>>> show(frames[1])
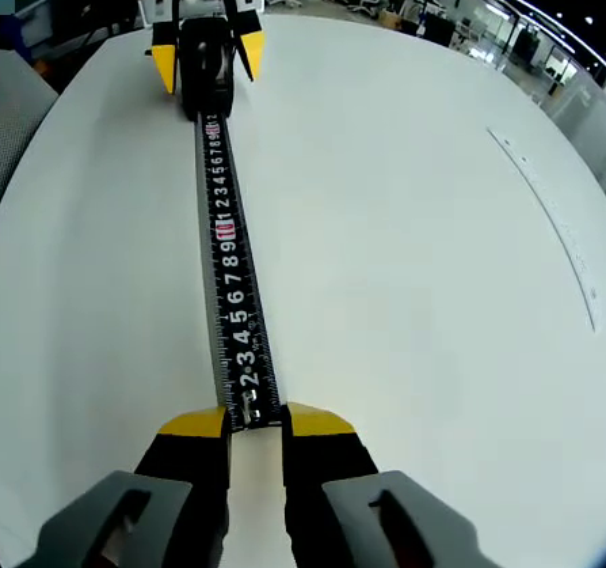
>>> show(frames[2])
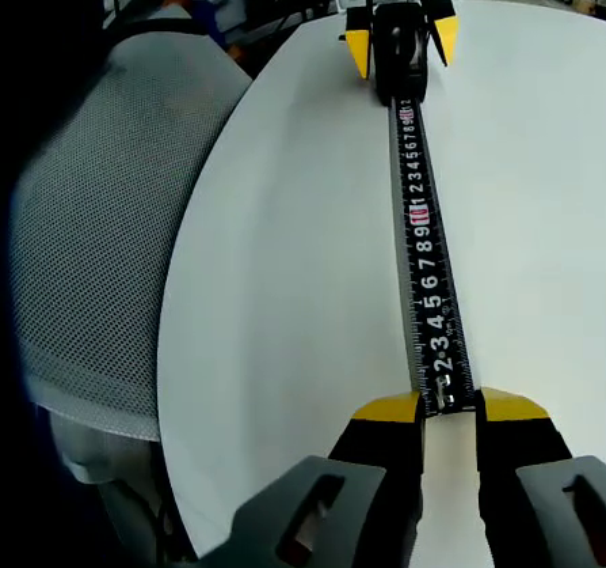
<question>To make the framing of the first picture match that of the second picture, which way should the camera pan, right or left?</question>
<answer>left</answer>
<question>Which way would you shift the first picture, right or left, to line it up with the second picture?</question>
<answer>right</answer>
